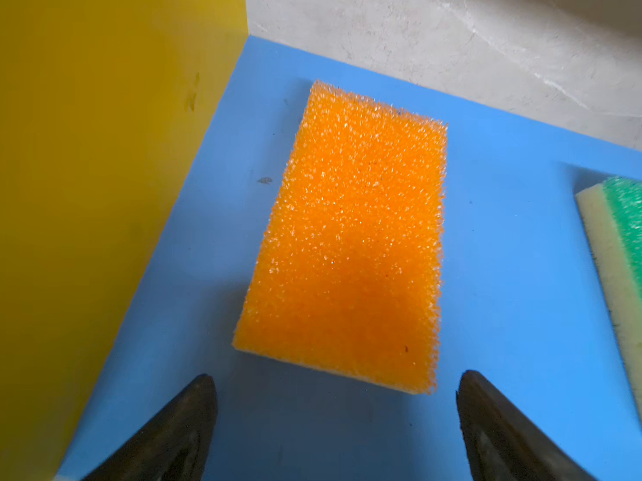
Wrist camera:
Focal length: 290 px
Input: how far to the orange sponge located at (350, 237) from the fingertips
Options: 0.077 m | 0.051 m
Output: 0.051 m
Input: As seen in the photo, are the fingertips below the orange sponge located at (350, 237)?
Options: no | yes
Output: yes
